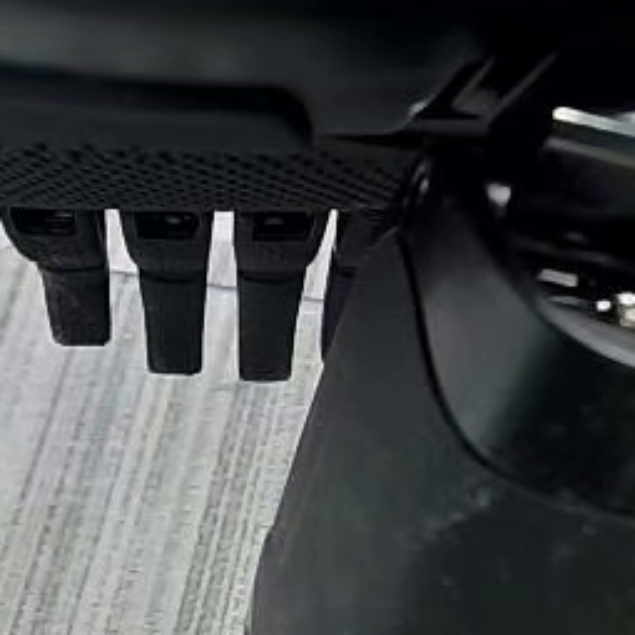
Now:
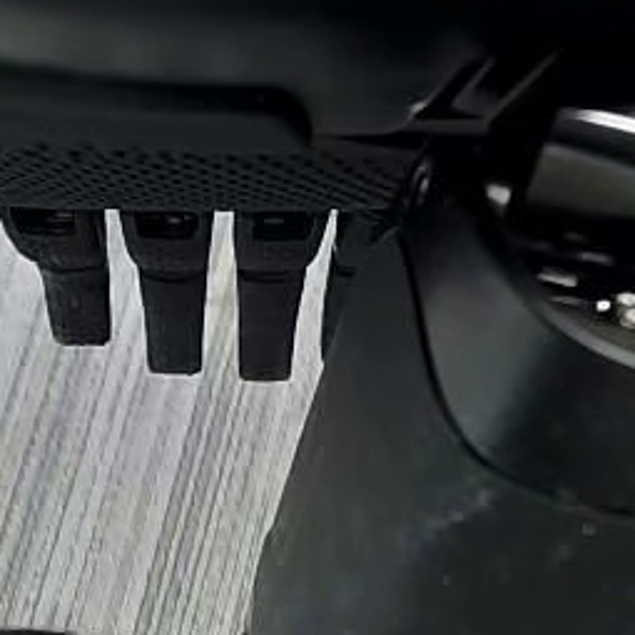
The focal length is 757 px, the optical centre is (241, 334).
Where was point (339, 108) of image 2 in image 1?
on the gripper
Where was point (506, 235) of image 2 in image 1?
on the gripper
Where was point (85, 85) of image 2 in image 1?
on the gripper
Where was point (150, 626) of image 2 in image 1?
out of view
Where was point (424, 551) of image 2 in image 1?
on the gripper
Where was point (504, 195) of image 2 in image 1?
on the gripper
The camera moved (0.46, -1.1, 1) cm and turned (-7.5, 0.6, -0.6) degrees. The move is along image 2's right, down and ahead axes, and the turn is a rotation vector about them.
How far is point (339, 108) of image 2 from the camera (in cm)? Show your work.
In image 1: it moves with the camera, so can't triangulate
Depth by eye ≈ 6.1 cm
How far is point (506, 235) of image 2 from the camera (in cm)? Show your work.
In image 1: it moves with the camera, so can't triangulate
Depth by eye ≈ 5.7 cm
